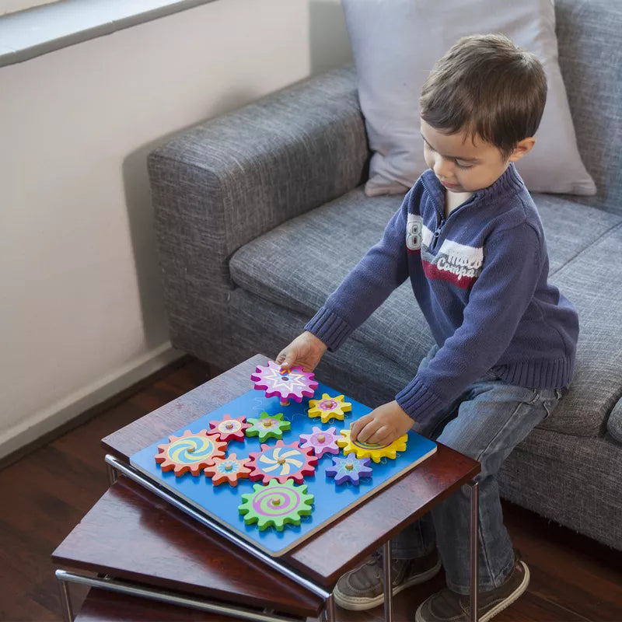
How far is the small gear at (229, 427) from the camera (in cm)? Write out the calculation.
Endpoints: (209, 426), (249, 426)
True size: about 5.3 cm
Apparent size = 249 - 209 = 40 px
Focal length: about 1510 px
Depth = focal length * true size / apparent size = 1510 * 5.3 / 40 = 200.1 cm
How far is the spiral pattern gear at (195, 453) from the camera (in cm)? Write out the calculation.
Endpoints: (155, 454), (225, 452)
True size: about 9.1 cm
Apparent size = sqrt((225 - 155)^2 + (454 - 452)^2) = 70 px
Depth = focal length * true size / apparent size = 1510 * 9.1 / 70 = 196.3 cm
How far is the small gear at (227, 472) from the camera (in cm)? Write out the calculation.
Endpoints: (203, 470), (251, 470)
True size: about 6.1 cm
Apparent size = 251 - 203 = 48 px
Depth = focal length * true size / apparent size = 1510 * 6.1 / 48 = 191.9 cm
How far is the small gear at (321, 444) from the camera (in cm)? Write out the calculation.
Endpoints: (299, 438), (337, 438)
True size: about 5.0 cm
Apparent size = 337 - 299 = 38 px
Depth = focal length * true size / apparent size = 1510 * 5.0 / 38 = 198.7 cm
